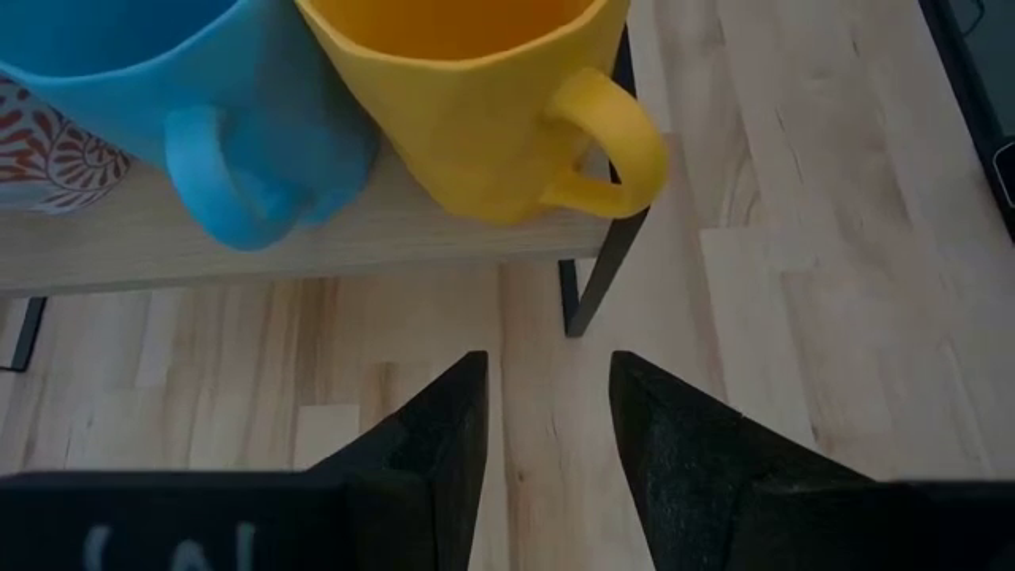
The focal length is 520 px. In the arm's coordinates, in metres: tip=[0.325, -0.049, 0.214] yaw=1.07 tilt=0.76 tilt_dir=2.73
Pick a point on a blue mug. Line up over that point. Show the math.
Blue mug: at (199, 80)
Where the gripper would land: (563, 469)
Offset right in the picture ≈ -0.086 m
Offset up in the picture ≈ 0.073 m
Picture right, in the arm's axes = (cos(yaw), sin(yaw)) = (cos(1.07), sin(1.07)) = (0.480, 0.877)
Picture up, in the arm's axes = (-sin(yaw), cos(yaw)) = (-0.877, 0.480)
Move = offset right × picture right + offset up × picture up = -0.086 × (0.480, 0.877) + 0.073 × (-0.877, 0.480) = (-0.105, -0.040) m
Goal = tip + move = (0.325, -0.049) + (-0.105, -0.040) = (0.220, -0.089) m
Length of the move = √((-0.105)² + (-0.040)²) = 0.112 m
Already lined up (within 0.02 m)? 0.112 ≥ 0.02, so no
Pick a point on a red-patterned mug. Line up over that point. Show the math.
Red-patterned mug: at (61, 165)
Where the gripper would land: (563, 469)
Offset right in the picture ≈ -0.190 m
Offset up in the picture ≈ 0.099 m
Picture right, in the arm's axes = (cos(yaw), sin(yaw)) = (cos(1.07), sin(1.07)) = (0.480, 0.877)
Picture up, in the arm's axes = (-sin(yaw), cos(yaw)) = (-0.877, 0.480)
Move = offset right × picture right + offset up × picture up = -0.190 × (0.480, 0.877) + 0.099 × (-0.877, 0.480) = (-0.178, -0.119) m
Goal = tip + move = (0.325, -0.049) + (-0.178, -0.119) = (0.147, -0.168) m
Length of the move = √((-0.178)² + (-0.119)²) = 0.214 m
Already lined up (within 0.02 m)? 0.214 ≥ 0.02, so no
